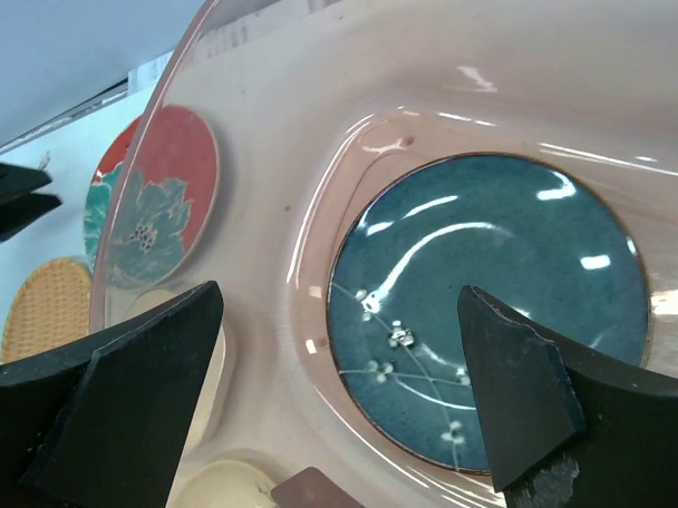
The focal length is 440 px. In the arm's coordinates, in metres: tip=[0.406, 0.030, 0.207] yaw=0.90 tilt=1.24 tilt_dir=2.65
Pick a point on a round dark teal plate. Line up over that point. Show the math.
Round dark teal plate: pixel (546, 252)
Going straight down, the gripper lands at: (470, 343)
Error right in the picture ≈ 0.058 m
Error up in the picture ≈ 0.054 m
Picture right, in the arm's axes = (cos(yaw), sin(yaw)) = (cos(0.90), sin(0.90)) = (0.622, 0.783)
Picture up, in the arm's axes = (-sin(yaw), cos(yaw)) = (-0.783, 0.622)
Move = error right × picture right + error up × picture up = 0.058 × (0.622, 0.783) + 0.054 × (-0.783, 0.622) = (-0.006, 0.079) m
Goal = tip + move = (0.406, 0.030) + (-0.006, 0.079) = (0.400, 0.109) m
Length of the move = √((-0.006)² + 0.079²) = 0.079 m
Lined up before the move (within 0.02 m)? 0.079 ≥ 0.02, so no
